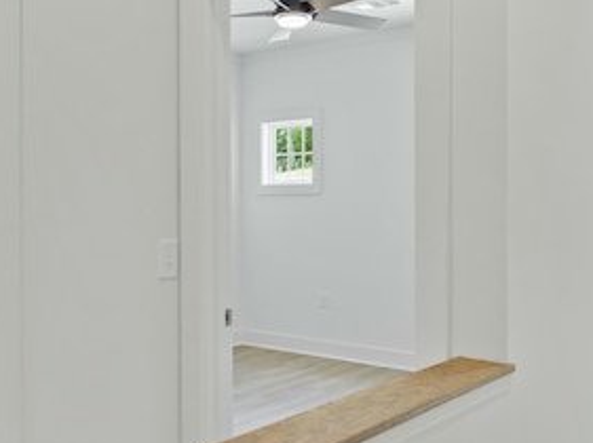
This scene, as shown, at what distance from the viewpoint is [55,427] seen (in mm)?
2096

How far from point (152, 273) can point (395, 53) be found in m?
4.37

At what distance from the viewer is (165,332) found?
249cm

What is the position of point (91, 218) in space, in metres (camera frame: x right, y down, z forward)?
(-0.64, -0.01, 2.20)

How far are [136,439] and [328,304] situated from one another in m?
4.44

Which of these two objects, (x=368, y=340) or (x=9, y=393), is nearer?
(x=9, y=393)

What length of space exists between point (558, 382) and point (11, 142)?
5.80 ft

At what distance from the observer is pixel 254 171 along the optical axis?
7235 mm

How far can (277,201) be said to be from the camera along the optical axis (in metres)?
7.07

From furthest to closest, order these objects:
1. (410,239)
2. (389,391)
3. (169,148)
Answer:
(410,239), (169,148), (389,391)

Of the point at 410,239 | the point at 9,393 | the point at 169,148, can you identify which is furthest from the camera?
the point at 410,239

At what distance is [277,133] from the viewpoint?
715 cm

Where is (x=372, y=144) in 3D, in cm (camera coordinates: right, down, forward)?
(65, -68, 640)

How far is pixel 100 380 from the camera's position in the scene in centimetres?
223

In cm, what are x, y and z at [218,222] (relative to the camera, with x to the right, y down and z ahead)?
(-28, 0, 251)

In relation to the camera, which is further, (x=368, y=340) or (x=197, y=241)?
(x=368, y=340)

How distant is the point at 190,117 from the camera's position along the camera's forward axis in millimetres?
2484

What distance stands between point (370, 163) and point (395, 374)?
5.99 ft

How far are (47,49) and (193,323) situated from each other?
1032mm

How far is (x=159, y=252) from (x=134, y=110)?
1.59ft

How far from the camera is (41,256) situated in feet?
6.73

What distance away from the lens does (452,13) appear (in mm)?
1973

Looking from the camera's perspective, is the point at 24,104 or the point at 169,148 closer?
the point at 24,104
